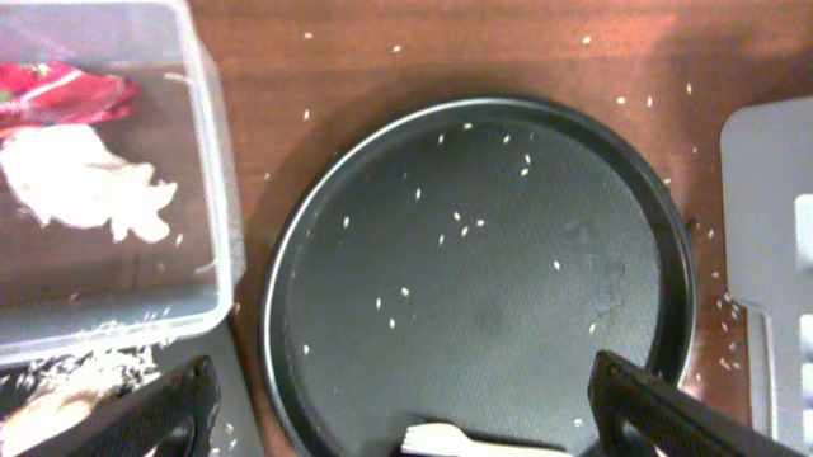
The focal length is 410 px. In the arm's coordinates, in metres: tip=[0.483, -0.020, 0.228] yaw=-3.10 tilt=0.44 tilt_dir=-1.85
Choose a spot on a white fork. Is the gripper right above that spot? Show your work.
White fork: pixel (430, 436)
Going straight down, the gripper lands at: (362, 259)
Error right in the picture ≈ 0.056 m
Error up in the picture ≈ -0.146 m
Picture right, in the arm's axes = (cos(yaw), sin(yaw)) = (cos(-3.10), sin(-3.10)) = (-0.999, -0.042)
Picture up, in the arm's axes = (-sin(yaw), cos(yaw)) = (0.042, -0.999)
Move = error right × picture right + error up × picture up = 0.056 × (-0.999, -0.042) + (-0.146) × (0.042, -0.999) = (-0.062, 0.144) m
Goal = tip + move = (0.483, -0.020) + (-0.062, 0.144) = (0.421, 0.124) m
Distance to move = √((-0.062)² + 0.144²) = 0.157 m
Lined up (within 0.02 m)? 0.157 ≥ 0.02, so no
